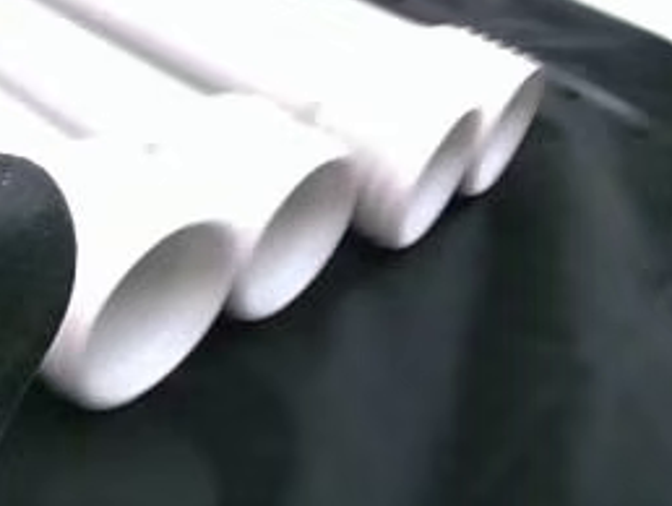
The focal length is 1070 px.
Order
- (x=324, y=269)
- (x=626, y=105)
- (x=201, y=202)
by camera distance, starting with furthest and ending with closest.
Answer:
(x=626, y=105), (x=324, y=269), (x=201, y=202)

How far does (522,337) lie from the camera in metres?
0.296

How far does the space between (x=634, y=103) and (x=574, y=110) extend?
0.033 metres

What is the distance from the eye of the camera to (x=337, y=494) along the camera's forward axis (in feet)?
0.767

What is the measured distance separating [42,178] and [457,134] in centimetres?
21.0

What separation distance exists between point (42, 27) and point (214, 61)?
0.162 ft

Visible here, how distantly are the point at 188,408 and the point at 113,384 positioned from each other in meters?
0.023

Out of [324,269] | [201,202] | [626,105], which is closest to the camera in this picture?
[201,202]

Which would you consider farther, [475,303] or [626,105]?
[626,105]

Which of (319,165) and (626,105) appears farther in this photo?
(626,105)

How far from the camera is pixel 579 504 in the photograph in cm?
25.1

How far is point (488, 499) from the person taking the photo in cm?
24.8

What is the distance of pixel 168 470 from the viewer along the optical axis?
22.6 centimetres

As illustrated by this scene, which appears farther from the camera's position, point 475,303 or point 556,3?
point 556,3

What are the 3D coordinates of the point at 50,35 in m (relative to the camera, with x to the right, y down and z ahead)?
(-0.079, -0.060, 0.287)

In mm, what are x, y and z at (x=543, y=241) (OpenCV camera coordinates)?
(64, -4, 333)

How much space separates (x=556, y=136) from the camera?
388 millimetres

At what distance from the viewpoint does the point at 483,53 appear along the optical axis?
1.044 ft

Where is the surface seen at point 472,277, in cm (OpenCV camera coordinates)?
(4.0, 0.7, 31.7)

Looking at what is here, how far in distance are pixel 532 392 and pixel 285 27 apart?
124 millimetres

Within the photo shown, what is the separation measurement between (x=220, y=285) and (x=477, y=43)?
134mm

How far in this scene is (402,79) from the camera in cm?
29.1

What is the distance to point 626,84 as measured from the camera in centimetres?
44.0
